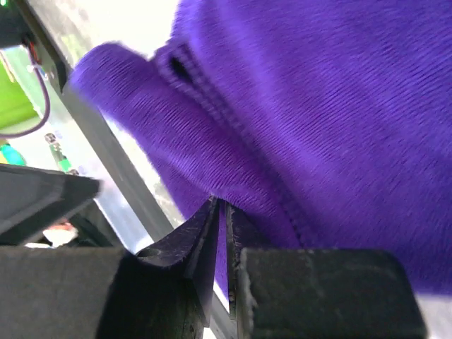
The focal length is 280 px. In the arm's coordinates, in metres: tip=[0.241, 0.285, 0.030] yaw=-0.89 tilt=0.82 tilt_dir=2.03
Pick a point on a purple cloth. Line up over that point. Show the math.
Purple cloth: at (304, 112)
Where the gripper would land: (234, 193)
Error right in the picture ~ 0.031 m
Error up in the picture ~ 0.061 m
Picture right, in the arm's axes = (cos(yaw), sin(yaw)) = (cos(-0.89), sin(-0.89)) = (0.629, -0.777)
Picture up, in the arm's axes = (-sin(yaw), cos(yaw)) = (0.777, 0.629)
Move = error right * picture right + error up * picture up = 0.031 * (0.629, -0.777) + 0.061 * (0.777, 0.629) = (0.067, 0.014) m
New position = tip + move = (0.241, 0.285) + (0.067, 0.014) = (0.308, 0.299) m
Distance to move = sqrt(0.067**2 + 0.014**2) = 0.068 m
Lined up before moving (within 0.02 m)? 0.068 >= 0.02, so no
